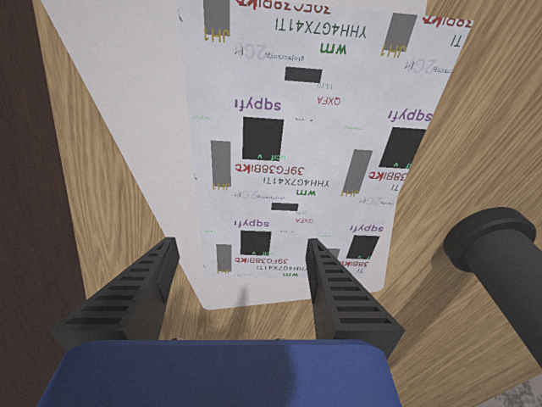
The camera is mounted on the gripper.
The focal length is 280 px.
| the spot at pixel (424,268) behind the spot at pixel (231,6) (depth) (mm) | 180 |
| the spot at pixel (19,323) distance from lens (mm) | 1929 |
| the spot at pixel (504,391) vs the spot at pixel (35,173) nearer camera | spot at pixel (504,391) |
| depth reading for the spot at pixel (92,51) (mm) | 209 |
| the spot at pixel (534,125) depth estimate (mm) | 255 |
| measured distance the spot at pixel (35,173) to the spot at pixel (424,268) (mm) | 1501 |
